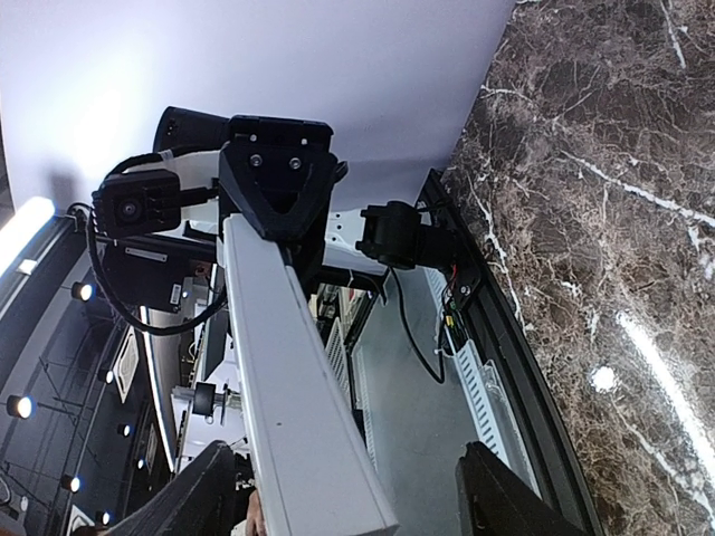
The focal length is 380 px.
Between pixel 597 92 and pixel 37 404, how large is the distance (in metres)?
4.618

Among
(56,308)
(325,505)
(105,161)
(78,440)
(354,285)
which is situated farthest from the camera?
(78,440)

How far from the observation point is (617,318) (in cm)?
27.0

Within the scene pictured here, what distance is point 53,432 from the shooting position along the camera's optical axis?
3.041 metres

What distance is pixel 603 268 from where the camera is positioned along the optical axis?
29.5 cm

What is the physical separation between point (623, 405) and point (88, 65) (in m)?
0.872

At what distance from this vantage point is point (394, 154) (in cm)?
67.4

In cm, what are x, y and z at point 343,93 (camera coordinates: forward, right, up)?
(59.5, -0.6, 29.3)

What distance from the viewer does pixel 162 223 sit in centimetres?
21.2

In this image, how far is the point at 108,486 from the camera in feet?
11.948

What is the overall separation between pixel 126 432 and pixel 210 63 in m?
5.217

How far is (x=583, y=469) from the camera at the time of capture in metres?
0.262

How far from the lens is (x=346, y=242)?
52.8 centimetres

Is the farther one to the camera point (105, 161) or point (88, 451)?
point (88, 451)

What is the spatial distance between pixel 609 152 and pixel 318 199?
30.1cm

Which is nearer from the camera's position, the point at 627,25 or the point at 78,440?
the point at 627,25

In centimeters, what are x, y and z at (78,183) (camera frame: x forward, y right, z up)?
(65.9, -56.6, 18.0)

